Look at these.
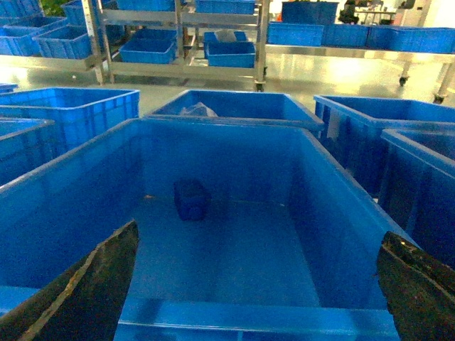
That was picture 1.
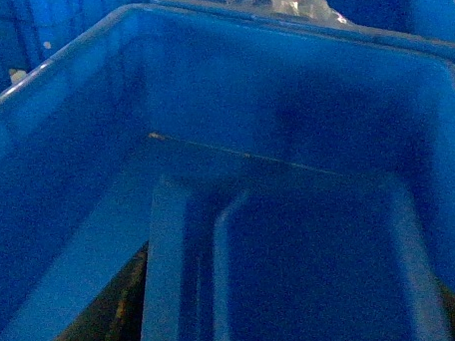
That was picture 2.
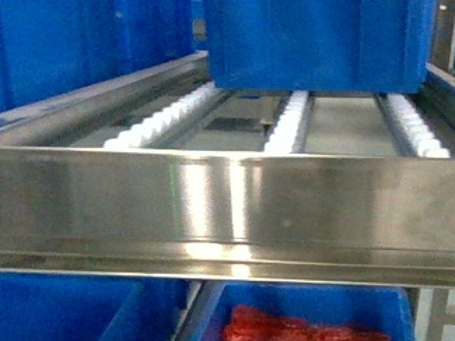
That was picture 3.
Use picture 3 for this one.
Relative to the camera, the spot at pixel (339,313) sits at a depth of 1004 mm.
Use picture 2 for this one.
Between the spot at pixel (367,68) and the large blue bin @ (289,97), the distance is 82 mm.
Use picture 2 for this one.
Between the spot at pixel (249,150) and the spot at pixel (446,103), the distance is 211 mm.
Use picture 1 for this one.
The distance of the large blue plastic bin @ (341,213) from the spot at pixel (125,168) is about 349 mm.
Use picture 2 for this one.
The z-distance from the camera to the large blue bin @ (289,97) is 414 mm.
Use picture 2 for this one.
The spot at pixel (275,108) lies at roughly 425 mm from the camera.
